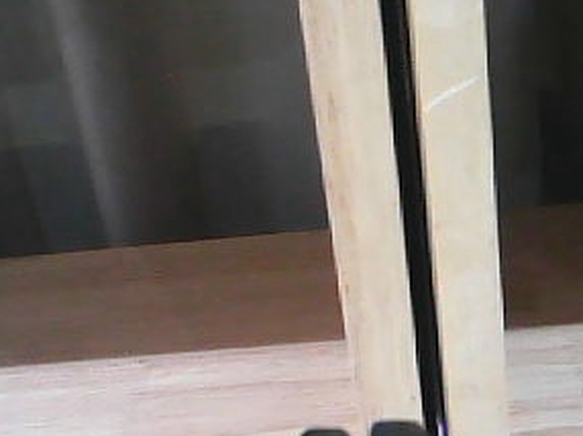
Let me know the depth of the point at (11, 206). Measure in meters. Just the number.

0.699

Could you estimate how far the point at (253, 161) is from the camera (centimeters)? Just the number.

68.3

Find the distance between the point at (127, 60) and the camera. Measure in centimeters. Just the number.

63.8

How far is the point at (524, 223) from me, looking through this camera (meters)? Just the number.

0.556

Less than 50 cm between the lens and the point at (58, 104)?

no

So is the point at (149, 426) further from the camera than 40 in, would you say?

no

